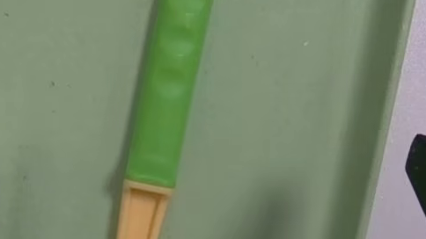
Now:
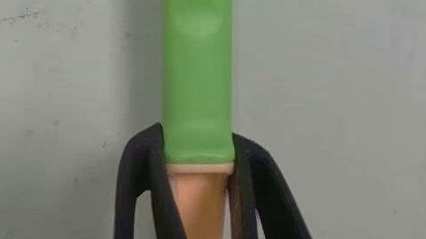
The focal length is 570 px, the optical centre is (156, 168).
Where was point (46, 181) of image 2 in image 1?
out of view
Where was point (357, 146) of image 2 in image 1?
[242, 194]
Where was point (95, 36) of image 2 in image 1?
[24, 84]
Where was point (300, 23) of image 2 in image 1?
[199, 88]
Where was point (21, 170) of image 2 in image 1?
out of view
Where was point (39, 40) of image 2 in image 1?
out of view
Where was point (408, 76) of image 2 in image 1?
[285, 139]
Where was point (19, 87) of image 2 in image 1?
out of view
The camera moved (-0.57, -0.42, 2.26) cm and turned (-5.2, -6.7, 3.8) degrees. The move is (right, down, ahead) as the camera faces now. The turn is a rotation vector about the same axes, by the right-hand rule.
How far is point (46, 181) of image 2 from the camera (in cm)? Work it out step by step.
Same point in image 1: out of view, so can't triangulate
Depth ≈ 15.3 cm
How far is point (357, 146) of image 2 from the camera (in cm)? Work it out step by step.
Same point in image 1: (242, 194)
Lens distortion: small
Without the rotation = (242, 194) rotated by (5.2, 6.7, -3.8) degrees = (312, 134)
Parallax in x = 312 - 357 = -45 px
Pixels from centre = 312 - 156 = 156 px
Depth = (focal length * move right - pixels from centre * move ahead) / parallax = (570 * (-0.57) - 156 * 2.26) / (-45) = (-324.9 - 352.56) / (-45) = -677.46 / (-45) = 15.1 cm
